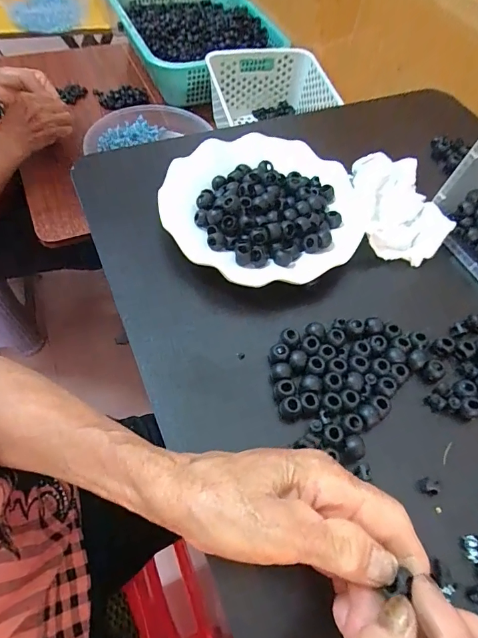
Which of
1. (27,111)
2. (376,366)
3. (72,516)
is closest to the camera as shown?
(376,366)

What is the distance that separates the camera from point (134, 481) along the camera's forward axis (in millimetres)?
214

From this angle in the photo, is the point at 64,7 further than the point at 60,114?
Yes

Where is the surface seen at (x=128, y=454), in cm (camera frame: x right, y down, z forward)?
(-6.0, 7.3, 22.3)

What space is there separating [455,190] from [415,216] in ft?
0.127

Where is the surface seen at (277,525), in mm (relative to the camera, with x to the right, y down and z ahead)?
(17, 90, 179)

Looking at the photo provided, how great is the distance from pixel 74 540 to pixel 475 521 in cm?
31.3

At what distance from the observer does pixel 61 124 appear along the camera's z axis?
0.700 meters

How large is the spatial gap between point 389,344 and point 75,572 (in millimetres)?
318

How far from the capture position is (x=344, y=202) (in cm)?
38.3

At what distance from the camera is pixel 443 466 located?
27.9cm

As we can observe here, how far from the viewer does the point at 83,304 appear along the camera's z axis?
117.6 cm

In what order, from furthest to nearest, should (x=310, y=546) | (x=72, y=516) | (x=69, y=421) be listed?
(x=72, y=516) > (x=69, y=421) > (x=310, y=546)

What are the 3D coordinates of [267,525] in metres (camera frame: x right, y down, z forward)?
(0.012, 0.090, 0.179)

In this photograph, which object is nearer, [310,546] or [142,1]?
[310,546]

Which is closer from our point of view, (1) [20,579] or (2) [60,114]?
(1) [20,579]

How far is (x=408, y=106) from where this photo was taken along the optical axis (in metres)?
0.512

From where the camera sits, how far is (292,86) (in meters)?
0.795

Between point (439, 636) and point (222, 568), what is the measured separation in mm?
175

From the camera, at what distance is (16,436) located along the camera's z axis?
0.860 feet

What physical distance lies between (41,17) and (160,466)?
1.337 metres

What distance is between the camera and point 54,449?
251 mm

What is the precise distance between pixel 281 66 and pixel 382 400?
0.718 metres
